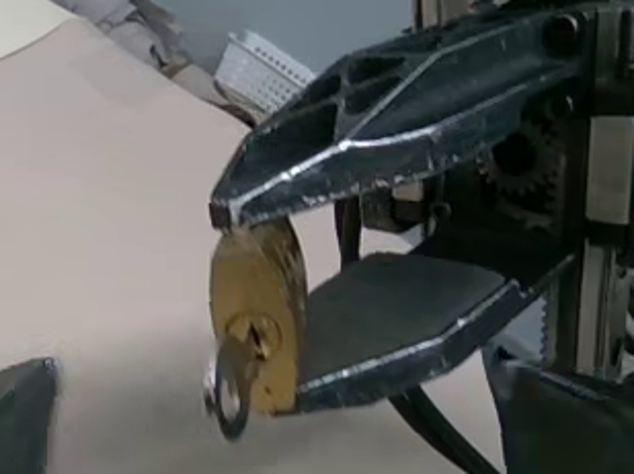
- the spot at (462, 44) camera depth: 0.123 m
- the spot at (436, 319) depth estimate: 0.136 m
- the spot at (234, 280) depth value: 0.104 m
